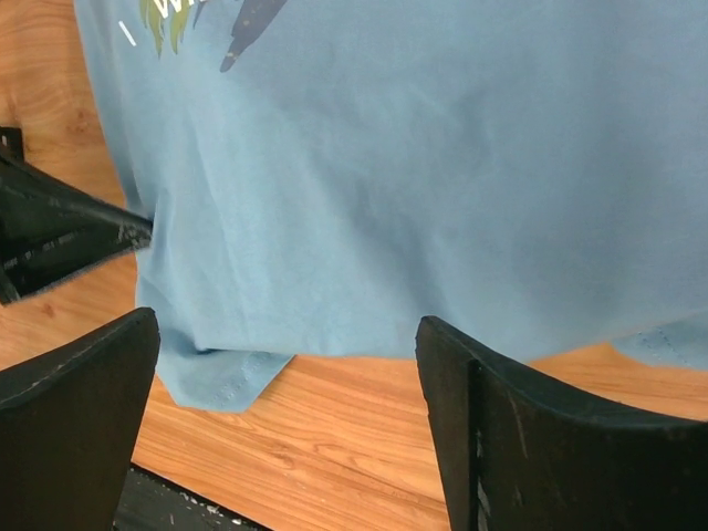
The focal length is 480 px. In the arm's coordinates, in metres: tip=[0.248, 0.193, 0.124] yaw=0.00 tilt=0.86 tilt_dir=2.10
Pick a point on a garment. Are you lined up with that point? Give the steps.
Garment: at (489, 165)
Where the gripper would land, going straight down: (380, 277)
Offset right in the image ≈ 0.045 m
Offset up in the image ≈ 0.049 m
Image right, in the arm's axes = (cos(yaw), sin(yaw)) = (cos(0.00), sin(0.00)) = (1.000, 0.000)
Image up, in the arm's axes = (-sin(yaw), cos(yaw)) = (0.000, 1.000)
Move = offset right · image right + offset up · image up = 0.045 · (1.000, 0.000) + 0.049 · (0.000, 1.000) = (0.045, 0.049) m
Goal = tip + move = (0.248, 0.193) + (0.045, 0.049) = (0.293, 0.242) m
Distance to move = √(0.045² + 0.049²) = 0.067 m
Lined up (within 0.02 m)? 0.067 ≥ 0.02, so no
